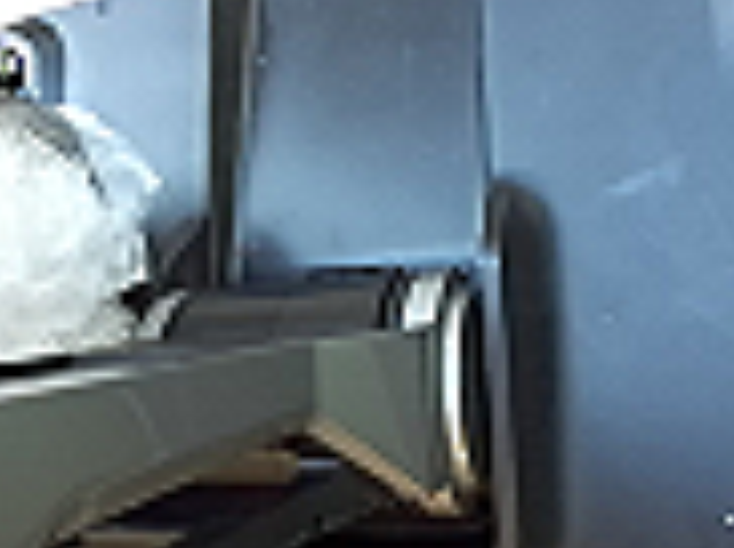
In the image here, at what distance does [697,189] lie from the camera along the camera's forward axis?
1.208ft

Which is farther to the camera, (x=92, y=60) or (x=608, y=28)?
(x=92, y=60)

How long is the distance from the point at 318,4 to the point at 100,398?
0.382 metres

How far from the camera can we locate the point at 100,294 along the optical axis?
430 millimetres

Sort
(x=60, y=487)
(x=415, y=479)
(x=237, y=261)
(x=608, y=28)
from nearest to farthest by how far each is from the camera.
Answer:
1. (x=60, y=487)
2. (x=415, y=479)
3. (x=608, y=28)
4. (x=237, y=261)

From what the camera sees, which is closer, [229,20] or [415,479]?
[415,479]

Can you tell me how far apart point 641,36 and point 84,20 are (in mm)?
385

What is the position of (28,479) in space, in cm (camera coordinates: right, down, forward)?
(-7.2, 4.4, 15.9)

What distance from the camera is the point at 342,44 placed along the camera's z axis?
0.482 metres

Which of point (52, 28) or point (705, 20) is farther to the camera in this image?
point (52, 28)

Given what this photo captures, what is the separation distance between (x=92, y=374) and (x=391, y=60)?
340 millimetres

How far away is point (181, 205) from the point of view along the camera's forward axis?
0.503 metres

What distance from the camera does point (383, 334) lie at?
31.3cm

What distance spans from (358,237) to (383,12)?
5.74 inches

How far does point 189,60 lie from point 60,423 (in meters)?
0.391

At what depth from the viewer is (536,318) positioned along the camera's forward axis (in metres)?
0.385

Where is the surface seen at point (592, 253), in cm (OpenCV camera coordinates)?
(12.0, -1.1, 38.1)

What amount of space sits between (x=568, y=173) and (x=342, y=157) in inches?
5.94

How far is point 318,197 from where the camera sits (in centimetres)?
47.9

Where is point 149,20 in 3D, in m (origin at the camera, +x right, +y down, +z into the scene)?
(-0.150, -0.176, 0.522)

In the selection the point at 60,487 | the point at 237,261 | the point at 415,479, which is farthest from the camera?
the point at 237,261

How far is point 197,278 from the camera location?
49.4cm

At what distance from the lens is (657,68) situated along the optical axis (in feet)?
1.251
